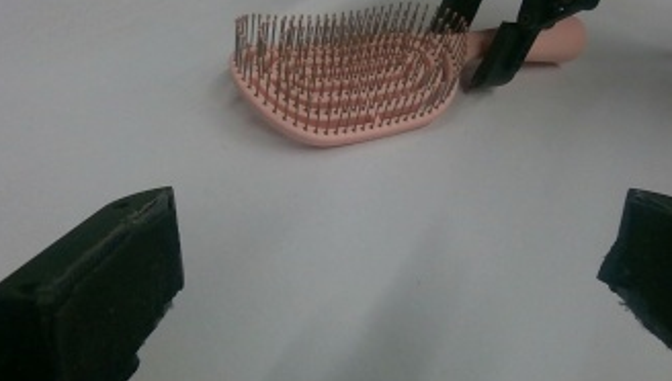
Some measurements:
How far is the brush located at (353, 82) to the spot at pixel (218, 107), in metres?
0.066 m.

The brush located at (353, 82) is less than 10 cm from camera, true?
No.

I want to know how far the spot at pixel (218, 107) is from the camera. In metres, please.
0.210 m.

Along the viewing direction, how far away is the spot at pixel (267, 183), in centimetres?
18.6 cm.

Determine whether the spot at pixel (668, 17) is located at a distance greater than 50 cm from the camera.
No.

